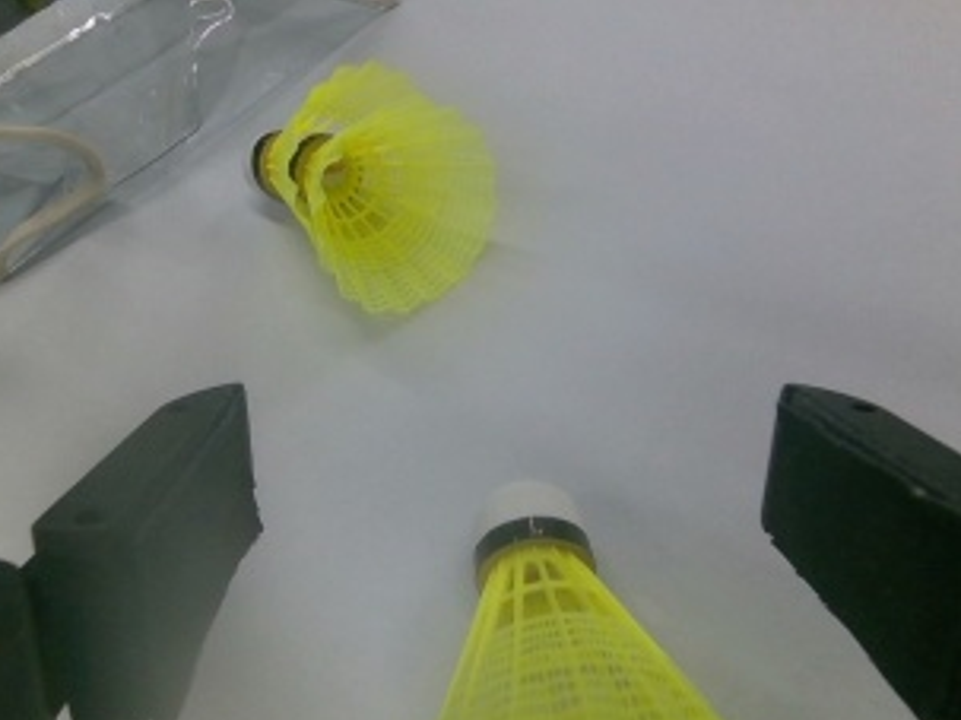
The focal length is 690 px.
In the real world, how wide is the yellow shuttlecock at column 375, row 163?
6.3 cm.

